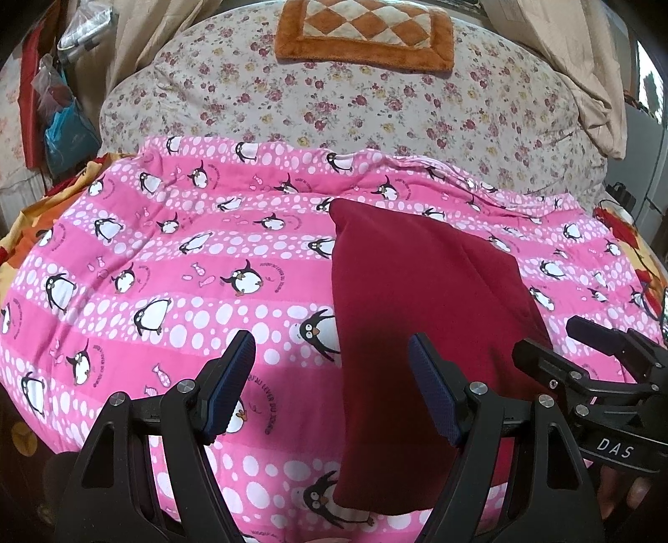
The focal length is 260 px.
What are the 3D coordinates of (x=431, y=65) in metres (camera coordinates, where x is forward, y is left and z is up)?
(0.388, -0.219, 0.449)

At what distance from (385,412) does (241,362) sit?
0.281ft

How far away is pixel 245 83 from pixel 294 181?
0.278 m

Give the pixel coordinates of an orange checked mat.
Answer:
(368, 37)

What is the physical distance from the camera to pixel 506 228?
442mm

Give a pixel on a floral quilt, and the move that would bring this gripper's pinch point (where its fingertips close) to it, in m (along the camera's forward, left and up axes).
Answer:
(375,104), offset (0.315, -0.095, 0.384)

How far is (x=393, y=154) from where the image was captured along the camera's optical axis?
468 millimetres

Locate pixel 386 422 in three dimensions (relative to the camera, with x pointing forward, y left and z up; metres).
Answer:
(0.124, -0.031, -0.083)

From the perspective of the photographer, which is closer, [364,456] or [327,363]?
[364,456]

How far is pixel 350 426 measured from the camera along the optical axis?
0.129 m

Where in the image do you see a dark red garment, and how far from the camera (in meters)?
[422, 317], 0.169 meters

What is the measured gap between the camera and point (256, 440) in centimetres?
15.7

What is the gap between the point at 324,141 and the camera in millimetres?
461

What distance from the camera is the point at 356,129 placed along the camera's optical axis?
457 millimetres

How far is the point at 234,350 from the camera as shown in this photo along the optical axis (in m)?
0.094

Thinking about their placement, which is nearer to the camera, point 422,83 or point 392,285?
point 392,285

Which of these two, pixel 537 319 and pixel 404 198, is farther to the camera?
pixel 404 198

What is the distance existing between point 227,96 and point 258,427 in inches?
24.21

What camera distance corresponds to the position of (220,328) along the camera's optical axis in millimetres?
222

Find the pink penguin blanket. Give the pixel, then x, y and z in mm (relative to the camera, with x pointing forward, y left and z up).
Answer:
(175, 267), at (285, 196, 8)

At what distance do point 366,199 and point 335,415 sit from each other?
0.372m
